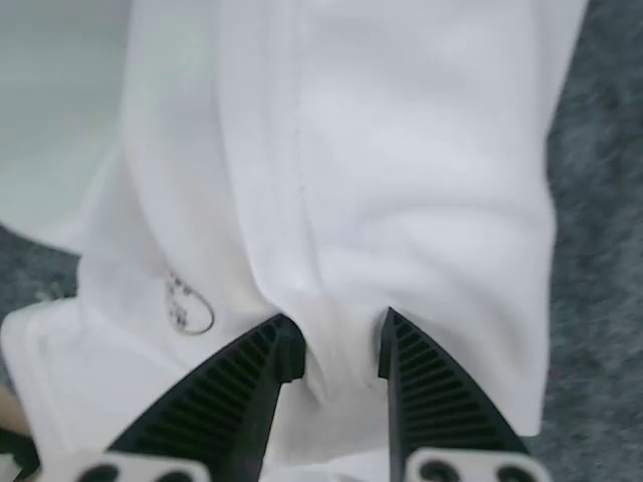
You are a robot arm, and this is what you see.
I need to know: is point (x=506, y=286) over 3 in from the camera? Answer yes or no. Yes.
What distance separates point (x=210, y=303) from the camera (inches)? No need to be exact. Approx. 5 in.
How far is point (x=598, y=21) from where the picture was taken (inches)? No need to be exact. Approx. 4 in.
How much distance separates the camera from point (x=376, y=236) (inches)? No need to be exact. Approx. 5 in.
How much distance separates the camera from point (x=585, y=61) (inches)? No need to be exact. Approx. 4 in.
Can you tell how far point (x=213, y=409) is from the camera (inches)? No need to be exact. Approx. 4 in.
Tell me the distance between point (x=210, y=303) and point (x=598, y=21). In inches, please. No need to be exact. Approx. 5 in.
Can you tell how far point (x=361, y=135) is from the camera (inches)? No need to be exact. Approx. 4 in.
